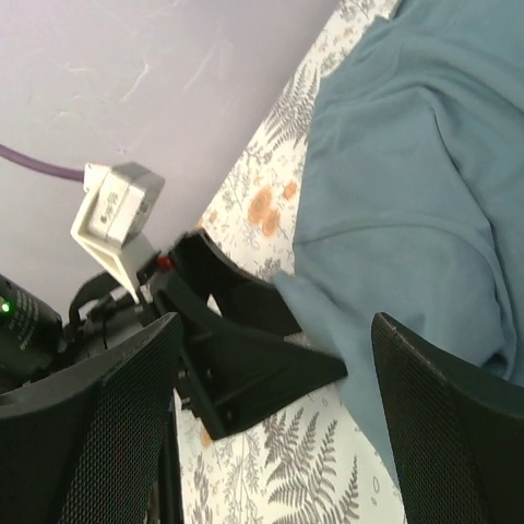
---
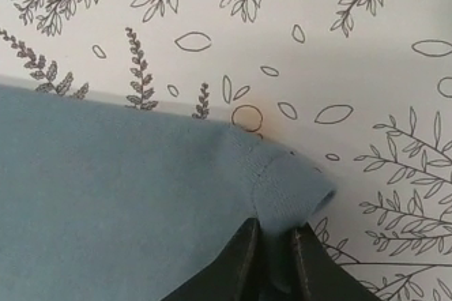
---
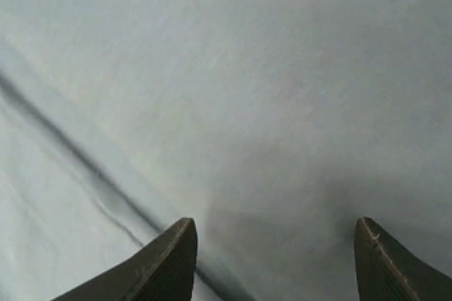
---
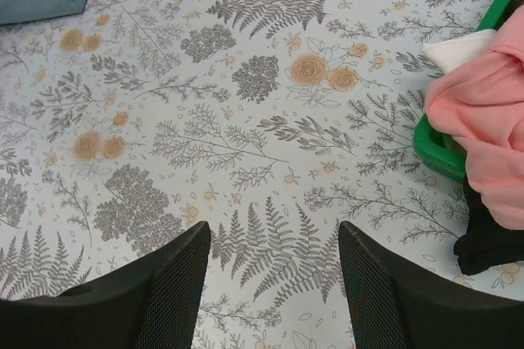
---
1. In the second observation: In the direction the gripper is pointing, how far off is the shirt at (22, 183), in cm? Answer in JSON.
{"value_cm": 2.0}
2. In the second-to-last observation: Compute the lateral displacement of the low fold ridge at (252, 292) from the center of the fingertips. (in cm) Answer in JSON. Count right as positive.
{"right_cm": -0.7}
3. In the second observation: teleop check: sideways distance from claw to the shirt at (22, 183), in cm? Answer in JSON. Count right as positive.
{"right_cm": -7.9}
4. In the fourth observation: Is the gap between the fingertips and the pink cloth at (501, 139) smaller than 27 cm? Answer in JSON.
{"value": true}
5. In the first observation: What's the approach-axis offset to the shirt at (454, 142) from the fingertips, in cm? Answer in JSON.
{"value_cm": 16.2}
